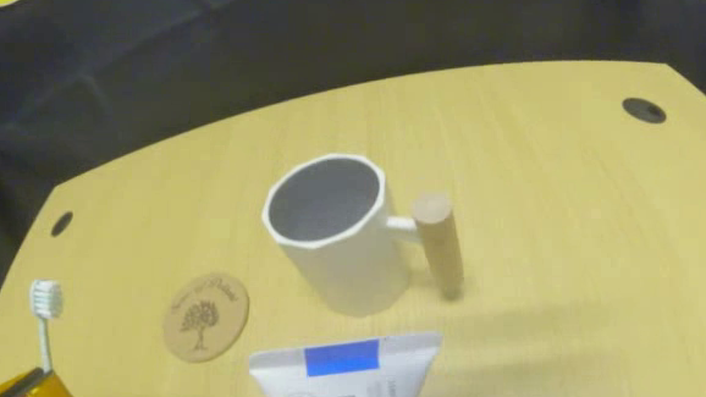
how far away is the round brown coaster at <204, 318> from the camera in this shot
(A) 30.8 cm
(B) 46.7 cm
A
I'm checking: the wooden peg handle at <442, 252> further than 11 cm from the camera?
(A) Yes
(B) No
A
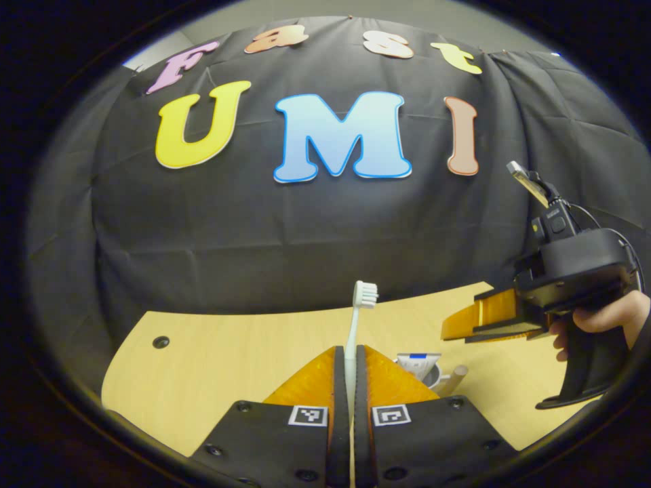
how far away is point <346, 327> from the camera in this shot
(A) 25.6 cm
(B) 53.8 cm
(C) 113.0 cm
B
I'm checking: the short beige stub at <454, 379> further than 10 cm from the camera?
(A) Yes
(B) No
A
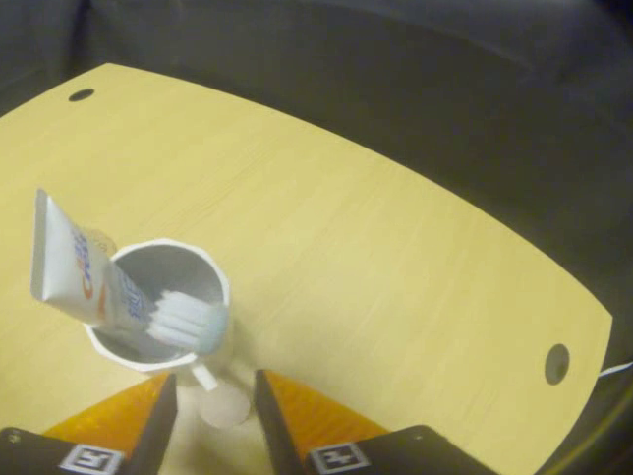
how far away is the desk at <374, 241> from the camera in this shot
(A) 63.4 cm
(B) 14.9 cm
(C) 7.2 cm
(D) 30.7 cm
D
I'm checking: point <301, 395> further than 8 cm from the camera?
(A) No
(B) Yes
B
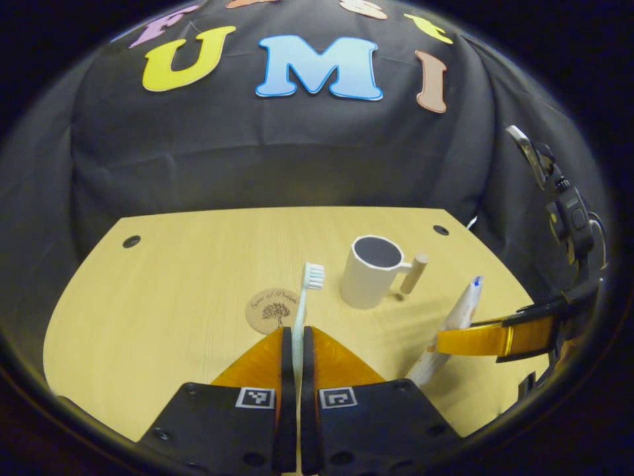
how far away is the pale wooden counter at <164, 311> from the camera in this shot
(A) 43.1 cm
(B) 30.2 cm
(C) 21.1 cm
B
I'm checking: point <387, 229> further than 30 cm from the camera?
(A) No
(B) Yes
B
